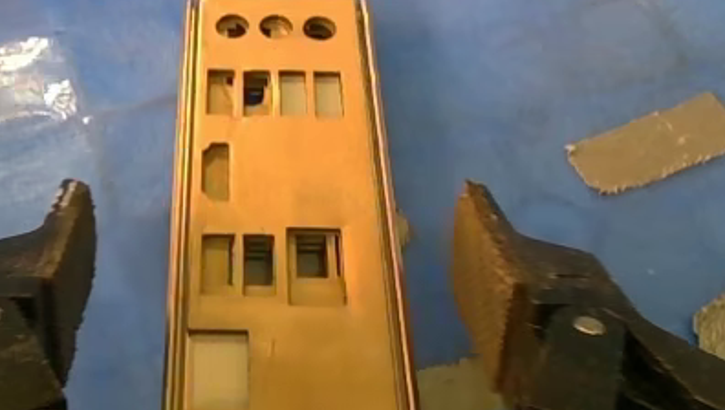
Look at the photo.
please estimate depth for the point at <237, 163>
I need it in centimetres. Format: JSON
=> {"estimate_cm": 17.9}
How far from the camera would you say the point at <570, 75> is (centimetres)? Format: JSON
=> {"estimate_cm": 22.7}
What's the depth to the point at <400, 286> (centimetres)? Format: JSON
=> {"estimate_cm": 16.5}
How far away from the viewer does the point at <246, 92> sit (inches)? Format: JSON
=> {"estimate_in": 7.6}
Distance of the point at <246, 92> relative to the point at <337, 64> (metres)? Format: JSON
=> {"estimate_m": 0.024}
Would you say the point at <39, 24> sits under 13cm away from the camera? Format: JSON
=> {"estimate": false}
